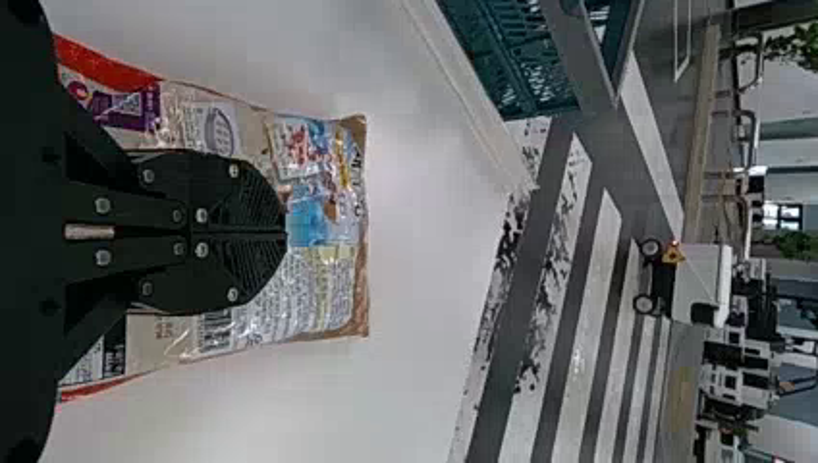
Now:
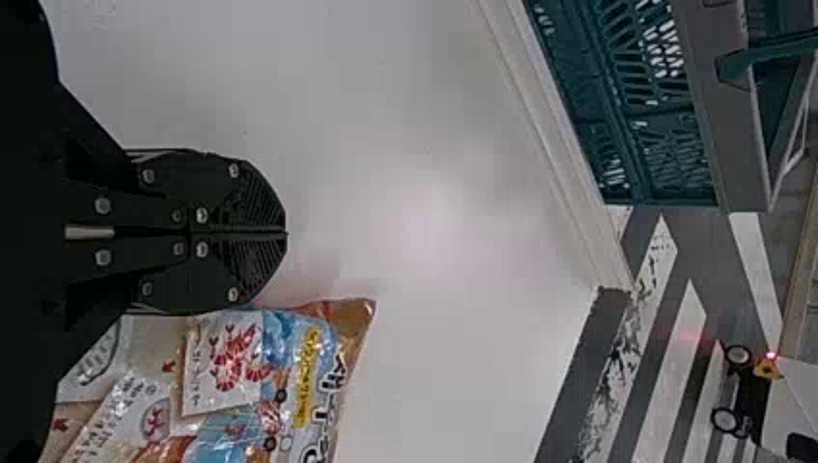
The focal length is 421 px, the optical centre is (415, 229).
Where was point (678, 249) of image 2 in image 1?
[592, 162]
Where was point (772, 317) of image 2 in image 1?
[675, 210]
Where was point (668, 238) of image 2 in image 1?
[582, 153]
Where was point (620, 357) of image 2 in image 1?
[553, 267]
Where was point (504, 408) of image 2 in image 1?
[449, 293]
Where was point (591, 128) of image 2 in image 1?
[484, 60]
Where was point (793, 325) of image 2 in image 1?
[692, 214]
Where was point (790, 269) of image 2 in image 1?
[686, 165]
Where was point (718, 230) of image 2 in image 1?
[625, 141]
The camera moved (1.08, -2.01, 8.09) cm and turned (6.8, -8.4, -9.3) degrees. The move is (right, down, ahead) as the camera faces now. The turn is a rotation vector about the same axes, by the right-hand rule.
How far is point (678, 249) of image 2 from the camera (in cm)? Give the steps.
Match in image 1: (592, 162)
Lens distortion: small
With the camera's turn undone = (592, 162) rotated by (-6.8, 8.4, 9.3) degrees = (673, 246)
Shift in x = 673 − 678 = -5 px, too small to triangulate
Depth by eye ≈ 266.9 cm
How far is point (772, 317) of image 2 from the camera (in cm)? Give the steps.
Match in image 1: (675, 210)
Lens distortion: small
With the camera's turn undone = (675, 210) rotated by (-6.8, 8.4, 9.3) degrees = (767, 313)
Shift in x = 767 − 772 = -5 px, too small to triangulate
Depth by eye ≈ 467.8 cm
